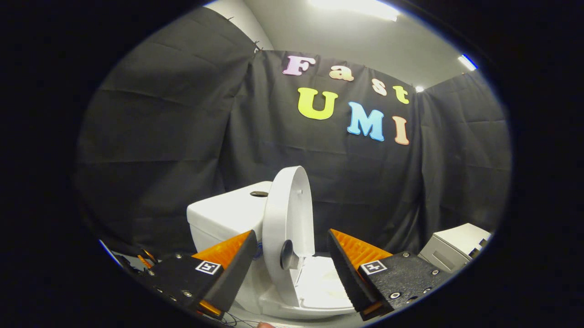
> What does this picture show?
A fisheye view shows a black and orange two-fingered gripper in front of a small white toilet-like object with its lid raised, with colourful letters reading "Fast UMI" on a black curtain behind it.
> Please report the distance between the lens and the dark round button near column 259, row 194. Report lengths in centimetres. Answer in JSON.
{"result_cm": 32.6}
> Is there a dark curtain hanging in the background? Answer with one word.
Yes
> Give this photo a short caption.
Gripper facing a miniature white toilet
